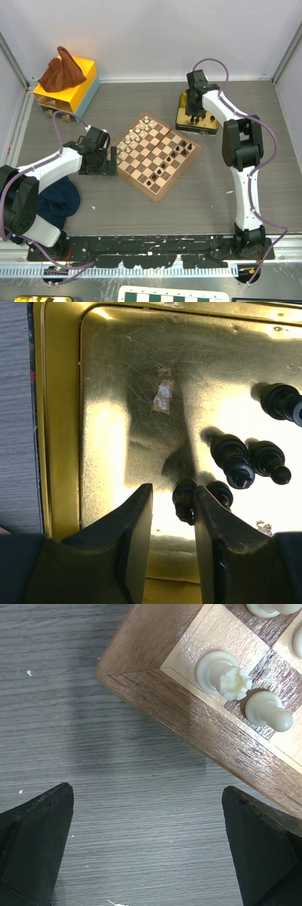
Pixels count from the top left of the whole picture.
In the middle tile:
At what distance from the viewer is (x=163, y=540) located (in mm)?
182

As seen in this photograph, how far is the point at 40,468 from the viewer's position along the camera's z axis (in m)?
0.12

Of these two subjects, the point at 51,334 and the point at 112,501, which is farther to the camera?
the point at 112,501

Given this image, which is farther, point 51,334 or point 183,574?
point 183,574

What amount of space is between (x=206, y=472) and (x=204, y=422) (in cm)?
3.1

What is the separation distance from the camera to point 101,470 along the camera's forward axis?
0.567 ft

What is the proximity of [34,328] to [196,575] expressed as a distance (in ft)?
0.56

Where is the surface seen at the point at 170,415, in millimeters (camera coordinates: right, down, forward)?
(11, -22, 157)

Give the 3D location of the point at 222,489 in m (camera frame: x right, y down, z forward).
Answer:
(0.043, 0.022, 0.161)

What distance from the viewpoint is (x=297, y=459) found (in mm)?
154

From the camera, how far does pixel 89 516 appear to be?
18.3cm

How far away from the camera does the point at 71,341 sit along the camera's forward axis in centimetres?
14.1

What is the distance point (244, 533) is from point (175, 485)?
0.09m

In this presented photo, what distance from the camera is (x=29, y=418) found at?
0.17 m

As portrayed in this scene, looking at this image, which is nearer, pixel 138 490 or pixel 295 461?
pixel 138 490

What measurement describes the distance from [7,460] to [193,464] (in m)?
0.12

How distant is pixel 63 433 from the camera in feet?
0.47
